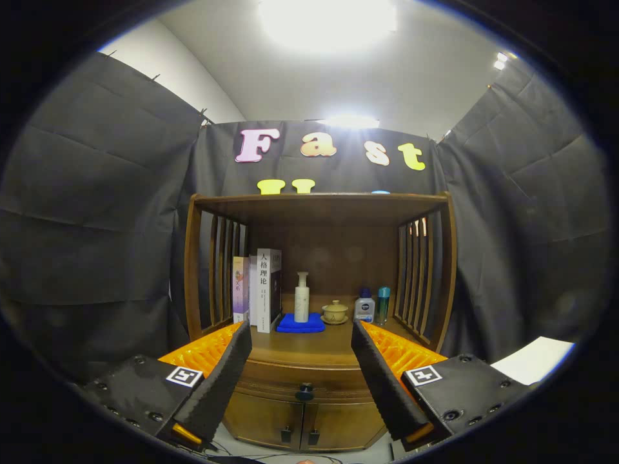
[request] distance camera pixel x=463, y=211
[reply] The depth is 997 millimeters.
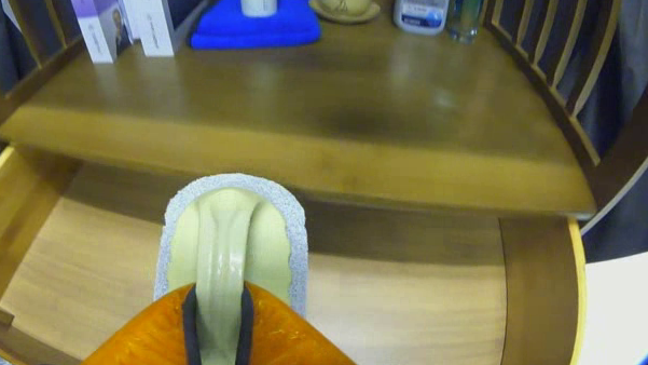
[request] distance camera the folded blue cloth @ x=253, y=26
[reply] The depth is 321 millimeters.
